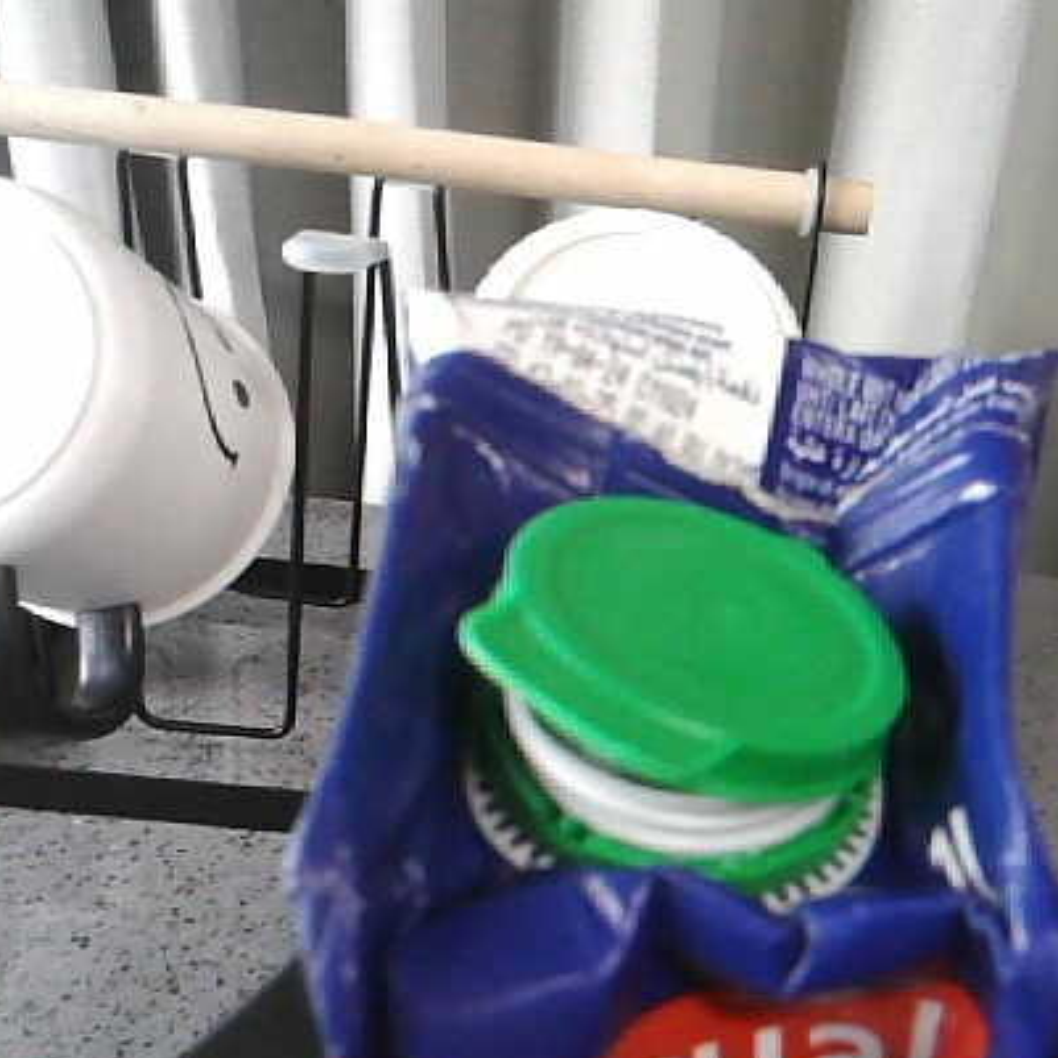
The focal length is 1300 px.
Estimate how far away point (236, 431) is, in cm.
31.0
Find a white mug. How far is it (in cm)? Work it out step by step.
Position in the image: (88, 428)
Endpoints: (87, 220), (87, 610)
Span in the image = 610 - 220 = 390 px
True span ≈ 8.6 cm
Depth = focal length · true span / span in the image = 1300 · 8.6 / 390 = 28.7 cm
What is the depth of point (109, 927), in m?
0.32
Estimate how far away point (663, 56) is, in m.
0.44
